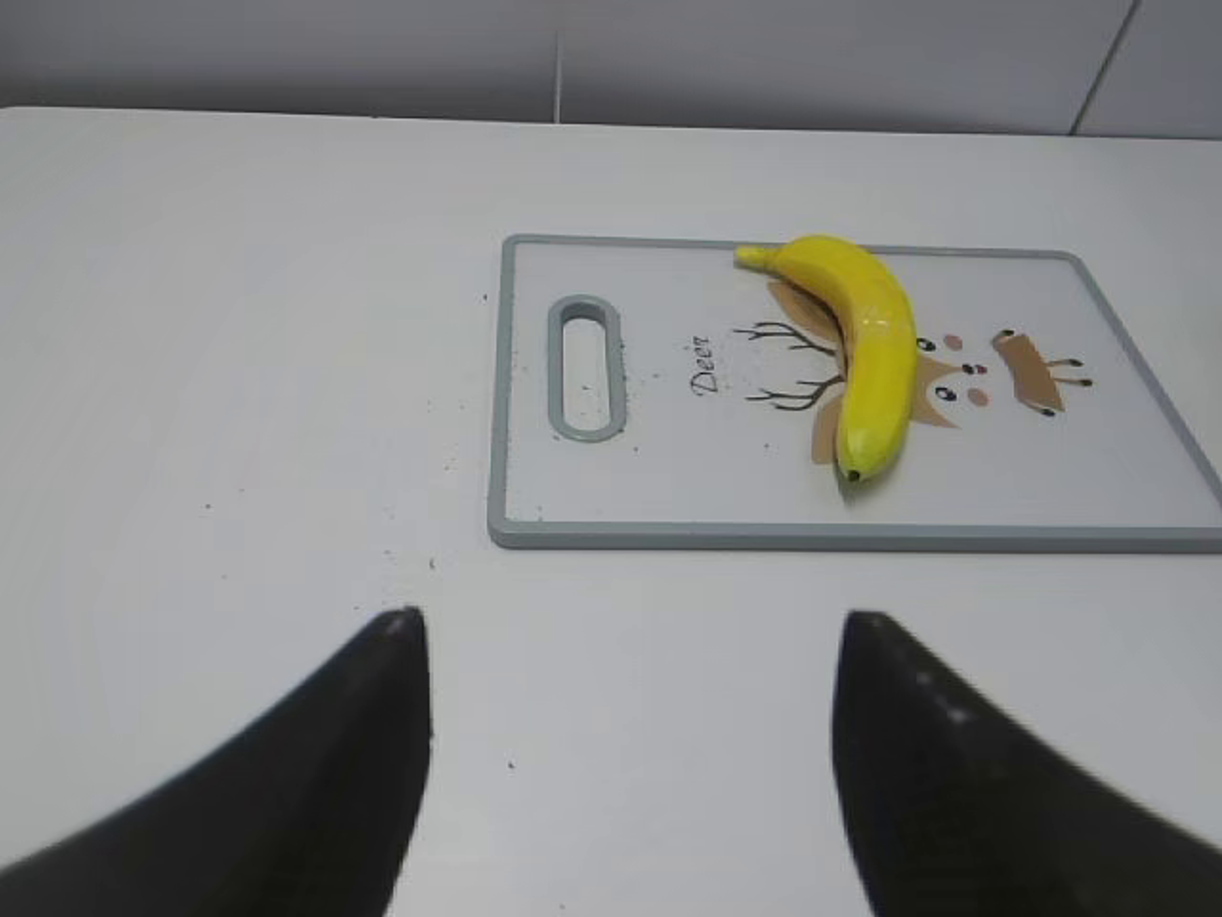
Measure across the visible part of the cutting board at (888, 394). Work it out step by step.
Physical size ≈ 35.9 cm
Endpoints: (496, 391), (1166, 397)
Size in pixels = √((1166 - 496)² + (397 - 391)²) = 670 px
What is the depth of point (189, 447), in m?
0.440
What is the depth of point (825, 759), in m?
0.365
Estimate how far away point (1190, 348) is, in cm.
54.7
